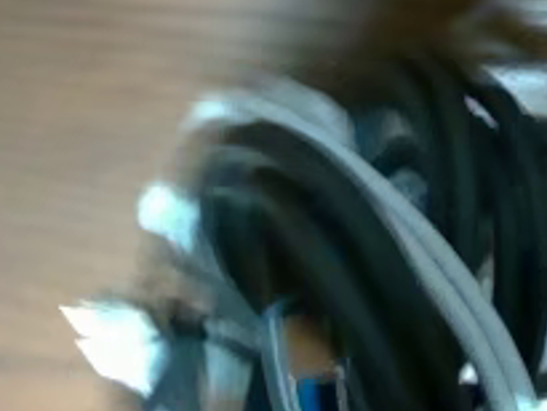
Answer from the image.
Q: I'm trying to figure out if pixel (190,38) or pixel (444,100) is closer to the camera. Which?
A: pixel (444,100)
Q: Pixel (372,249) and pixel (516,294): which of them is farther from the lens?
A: pixel (516,294)
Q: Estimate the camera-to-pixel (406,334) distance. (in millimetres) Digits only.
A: 102
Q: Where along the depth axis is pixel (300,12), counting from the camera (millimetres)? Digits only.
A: 175
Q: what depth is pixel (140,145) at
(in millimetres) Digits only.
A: 210
